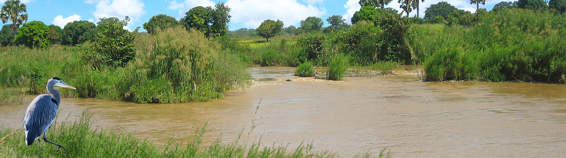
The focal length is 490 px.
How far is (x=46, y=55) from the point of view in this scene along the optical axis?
19750 millimetres

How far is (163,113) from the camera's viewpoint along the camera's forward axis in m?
11.6

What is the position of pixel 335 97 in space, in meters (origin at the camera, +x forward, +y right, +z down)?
(14.73, 1.58, 0.55)

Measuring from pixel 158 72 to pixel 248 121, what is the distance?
165 inches

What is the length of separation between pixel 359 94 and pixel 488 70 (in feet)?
21.7

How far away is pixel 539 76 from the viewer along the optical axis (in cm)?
1812

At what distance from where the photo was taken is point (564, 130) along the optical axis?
29.7 feet

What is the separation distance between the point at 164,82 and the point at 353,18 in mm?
56854

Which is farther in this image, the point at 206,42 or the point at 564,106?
the point at 206,42

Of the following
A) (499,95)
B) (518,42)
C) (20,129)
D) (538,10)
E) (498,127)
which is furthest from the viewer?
(538,10)

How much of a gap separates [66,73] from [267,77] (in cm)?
893

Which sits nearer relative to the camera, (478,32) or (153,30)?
(153,30)

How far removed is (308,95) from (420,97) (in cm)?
343

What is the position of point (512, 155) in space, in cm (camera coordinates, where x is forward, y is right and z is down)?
(733, 344, 114)

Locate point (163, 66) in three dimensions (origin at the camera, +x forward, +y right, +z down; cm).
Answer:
(1353, -330, -34)

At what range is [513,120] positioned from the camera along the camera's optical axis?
1023 centimetres

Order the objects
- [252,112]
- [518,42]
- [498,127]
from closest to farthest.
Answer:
[498,127] → [252,112] → [518,42]

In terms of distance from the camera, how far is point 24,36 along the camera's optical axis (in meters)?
54.2

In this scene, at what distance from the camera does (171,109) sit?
12414 mm

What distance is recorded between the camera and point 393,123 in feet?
32.9

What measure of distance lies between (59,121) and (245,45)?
2888cm

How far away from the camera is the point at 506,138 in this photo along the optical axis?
8430 mm

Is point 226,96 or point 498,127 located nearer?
point 498,127
